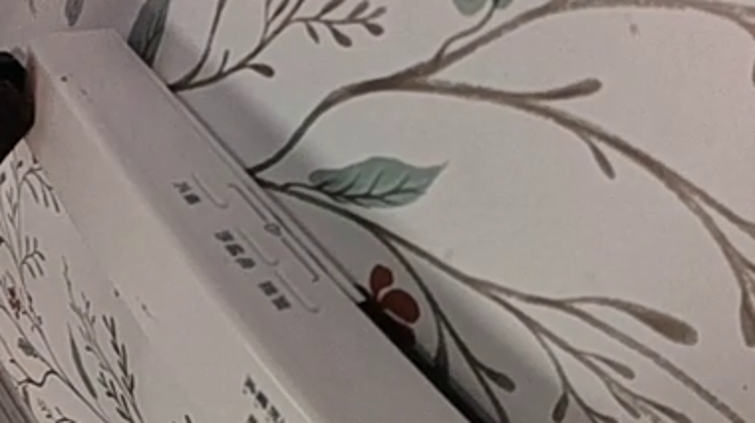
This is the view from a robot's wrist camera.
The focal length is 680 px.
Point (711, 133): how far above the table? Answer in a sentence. Relative to the table, the height of point (711, 133) is 0 cm.
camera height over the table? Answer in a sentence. The camera is 8 cm above the table.
